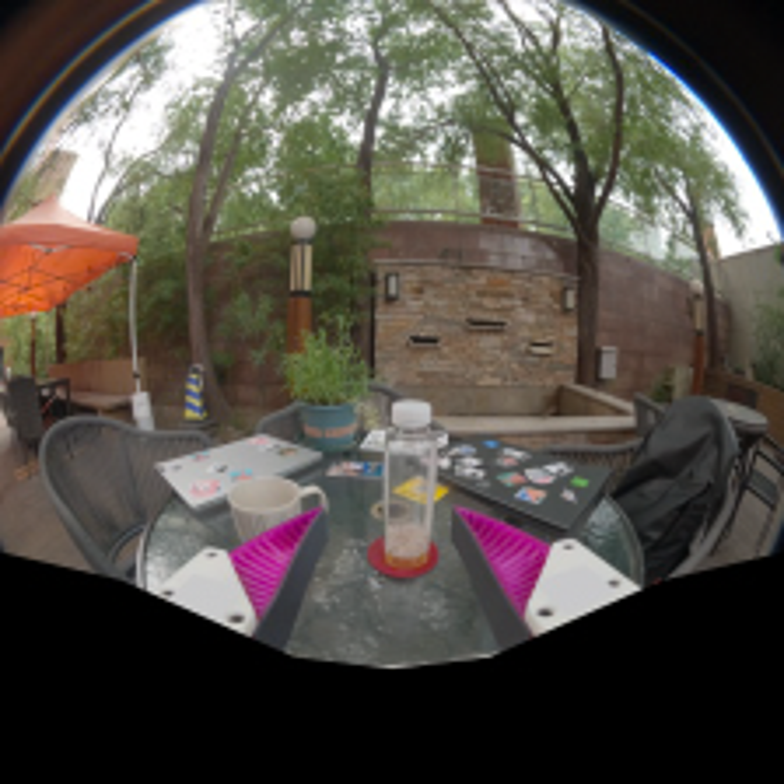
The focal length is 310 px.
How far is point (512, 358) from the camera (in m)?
3.165
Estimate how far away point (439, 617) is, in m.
0.240
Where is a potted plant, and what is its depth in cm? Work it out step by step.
Position in the image: (327, 376)
Edge pixels: (311, 333), (350, 441)
Size in the image = √((350 - 311)² + (441 - 333)²) = 115 px
Actual size ≈ 27.0 cm
Distance from the camera = focal length · actual size / size in the image = 310 · 27.0 / 115 = 72.8 cm
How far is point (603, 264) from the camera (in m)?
2.842
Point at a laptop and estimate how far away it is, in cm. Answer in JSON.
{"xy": [201, 481], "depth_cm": 44.5}
